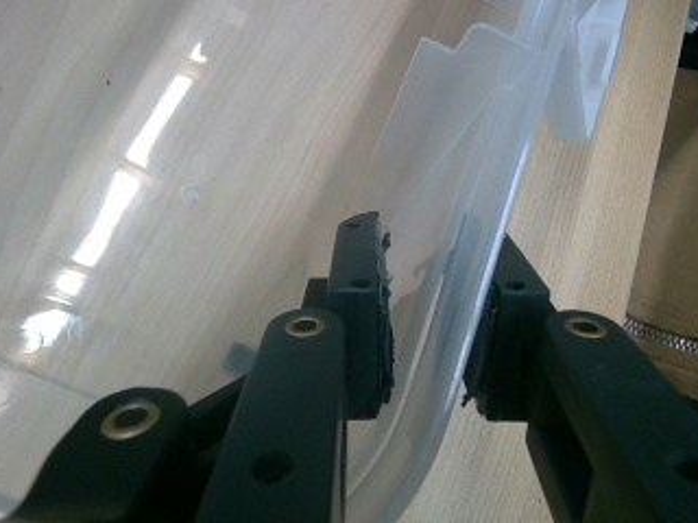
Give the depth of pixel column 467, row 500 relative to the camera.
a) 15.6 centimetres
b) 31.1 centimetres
a
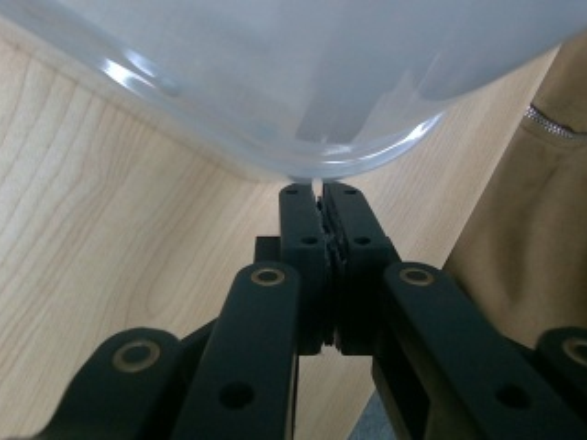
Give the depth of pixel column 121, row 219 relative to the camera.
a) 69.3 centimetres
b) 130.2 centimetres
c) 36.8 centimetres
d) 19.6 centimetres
d
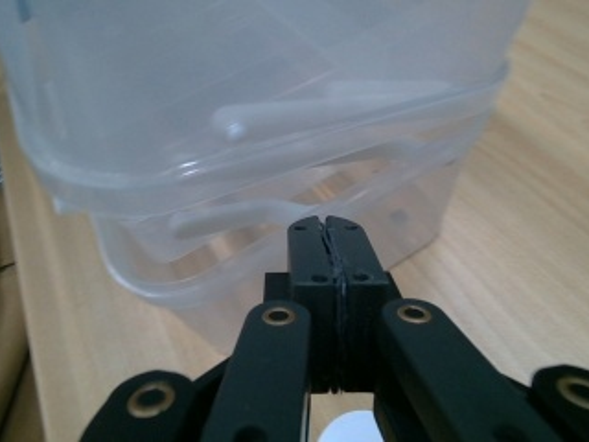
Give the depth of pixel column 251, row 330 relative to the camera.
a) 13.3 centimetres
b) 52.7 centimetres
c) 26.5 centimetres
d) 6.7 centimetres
d
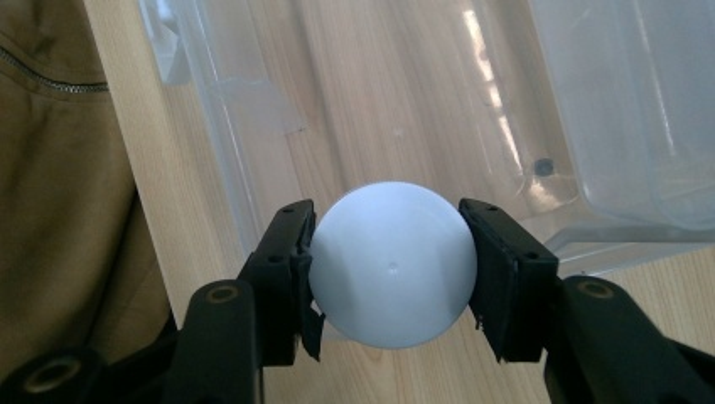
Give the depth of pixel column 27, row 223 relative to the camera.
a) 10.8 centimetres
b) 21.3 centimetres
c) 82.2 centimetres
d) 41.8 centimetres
b
